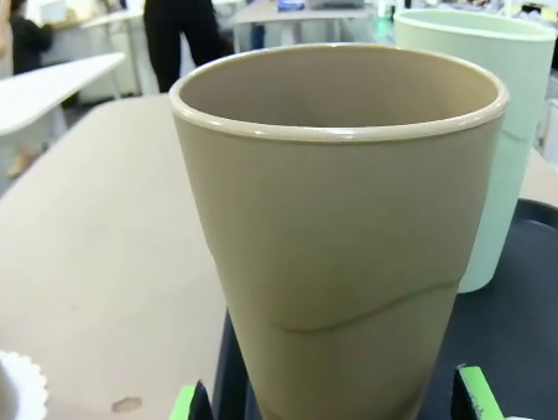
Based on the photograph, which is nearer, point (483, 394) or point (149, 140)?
point (483, 394)

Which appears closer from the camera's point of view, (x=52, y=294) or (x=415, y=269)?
(x=415, y=269)

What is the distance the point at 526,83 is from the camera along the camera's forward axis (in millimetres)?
180

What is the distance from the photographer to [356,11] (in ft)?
5.745

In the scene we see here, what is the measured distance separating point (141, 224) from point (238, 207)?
297 mm

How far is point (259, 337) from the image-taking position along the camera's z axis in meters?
0.119

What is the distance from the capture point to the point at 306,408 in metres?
0.131

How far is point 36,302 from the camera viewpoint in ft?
0.950

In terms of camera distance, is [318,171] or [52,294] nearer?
[318,171]

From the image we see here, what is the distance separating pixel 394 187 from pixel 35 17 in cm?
453.9

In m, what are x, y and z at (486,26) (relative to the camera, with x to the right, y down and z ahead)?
(0.120, -0.109, 0.231)

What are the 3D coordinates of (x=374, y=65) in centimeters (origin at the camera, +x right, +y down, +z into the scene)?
(3.1, -4.8, 14.3)

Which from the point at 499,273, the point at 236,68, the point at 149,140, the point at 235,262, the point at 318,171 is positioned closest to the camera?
the point at 318,171

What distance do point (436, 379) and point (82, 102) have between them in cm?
418.1

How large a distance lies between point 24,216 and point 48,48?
3.738m

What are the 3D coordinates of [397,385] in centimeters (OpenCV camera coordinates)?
(3.6, 5.3, 12.6)

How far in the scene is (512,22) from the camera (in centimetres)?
22.2

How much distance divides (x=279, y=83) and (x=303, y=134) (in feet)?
0.238

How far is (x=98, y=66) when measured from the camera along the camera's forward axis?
1.131m

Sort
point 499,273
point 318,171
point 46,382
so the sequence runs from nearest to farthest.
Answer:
point 318,171 → point 46,382 → point 499,273

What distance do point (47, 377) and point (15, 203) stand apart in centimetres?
26.8

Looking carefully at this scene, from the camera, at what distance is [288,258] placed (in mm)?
93

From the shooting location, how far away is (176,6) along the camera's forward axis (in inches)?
80.00
